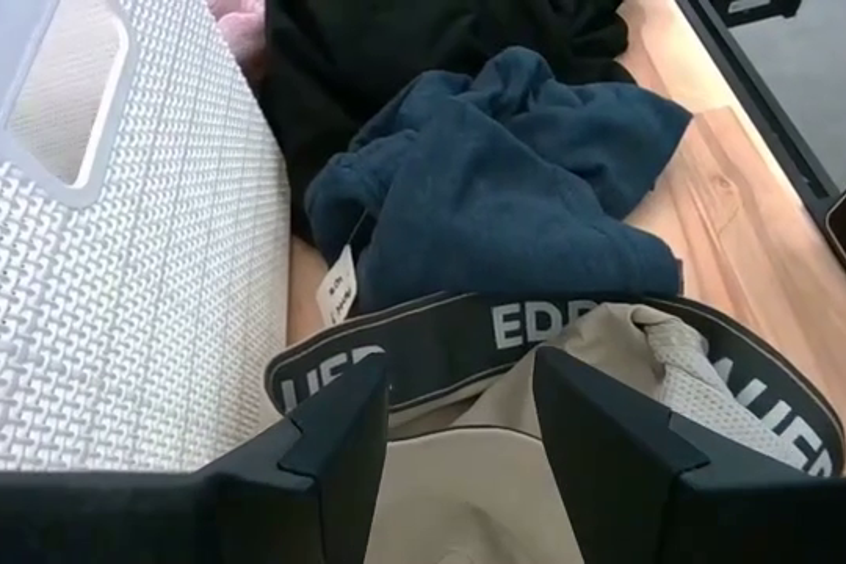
<question>How much lateral travel brings the tool tip in line with the navy-teal cloth at (495, 188) in m? Tell me briefly.</question>
<answer>Just about 0.023 metres right.</answer>
<question>What is the forward (approach-axis) distance from the jaw tips to the navy-teal cloth at (495, 188) in m? Tell me briefly.</question>
<answer>Estimated 0.132 metres.</answer>
<question>Need the vertical delta between the gripper's pointing axis and the navy-teal cloth at (495, 188) in gripper coordinates. Give it in m. Tell me briefly.</question>
<answer>Roughly 0.019 metres up.</answer>
